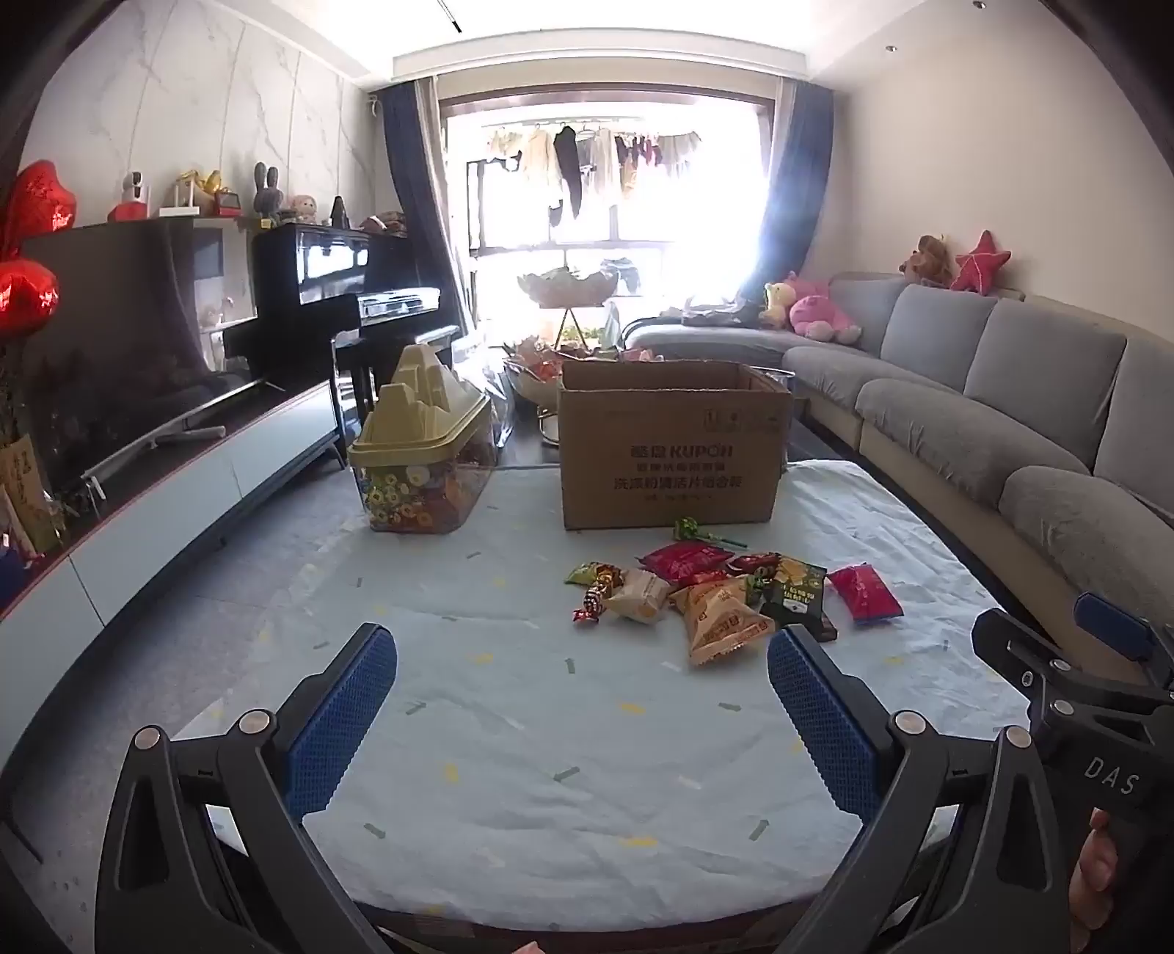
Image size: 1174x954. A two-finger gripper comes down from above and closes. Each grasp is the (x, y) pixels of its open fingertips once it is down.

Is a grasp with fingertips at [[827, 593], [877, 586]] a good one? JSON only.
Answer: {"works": true}

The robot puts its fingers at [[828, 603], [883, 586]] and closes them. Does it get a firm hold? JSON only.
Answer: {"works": true}

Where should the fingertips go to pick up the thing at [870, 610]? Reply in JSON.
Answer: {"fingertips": [[836, 616], [900, 600]]}

